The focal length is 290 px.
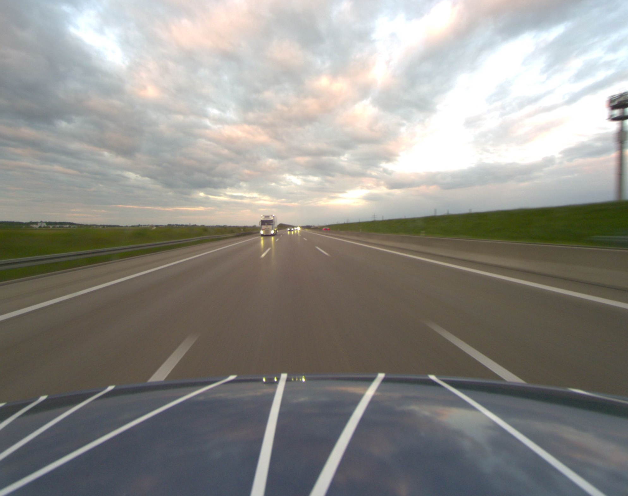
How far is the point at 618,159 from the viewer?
79.7 m

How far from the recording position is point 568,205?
38373mm

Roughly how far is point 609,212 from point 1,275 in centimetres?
4614

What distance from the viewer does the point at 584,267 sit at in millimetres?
7614

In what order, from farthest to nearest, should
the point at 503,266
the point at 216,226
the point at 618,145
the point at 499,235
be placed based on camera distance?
the point at 618,145 → the point at 216,226 → the point at 499,235 → the point at 503,266

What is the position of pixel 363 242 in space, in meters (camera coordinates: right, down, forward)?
(4.28, -0.58, 27.04)

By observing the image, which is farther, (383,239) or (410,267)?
(383,239)

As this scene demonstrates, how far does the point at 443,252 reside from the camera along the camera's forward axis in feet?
45.0

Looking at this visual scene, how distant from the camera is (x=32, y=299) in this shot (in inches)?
265

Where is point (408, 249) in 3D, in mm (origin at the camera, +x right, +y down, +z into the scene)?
(5269, 46, 17292)

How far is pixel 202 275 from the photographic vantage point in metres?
10.1

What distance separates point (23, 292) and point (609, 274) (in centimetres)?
1474

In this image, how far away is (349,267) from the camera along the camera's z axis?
1168 cm

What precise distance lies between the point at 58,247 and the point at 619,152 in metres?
113

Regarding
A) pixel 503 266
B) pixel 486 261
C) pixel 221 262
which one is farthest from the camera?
pixel 221 262

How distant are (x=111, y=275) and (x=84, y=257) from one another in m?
2.37

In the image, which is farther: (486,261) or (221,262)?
(221,262)

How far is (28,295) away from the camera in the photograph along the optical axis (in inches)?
281

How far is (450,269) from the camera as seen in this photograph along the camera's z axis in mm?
10771

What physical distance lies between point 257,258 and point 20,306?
32.0 ft

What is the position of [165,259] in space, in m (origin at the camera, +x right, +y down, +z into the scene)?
(-8.40, 0.64, 15.43)

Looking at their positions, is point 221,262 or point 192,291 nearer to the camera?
point 192,291

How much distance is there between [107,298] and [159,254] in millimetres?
12576
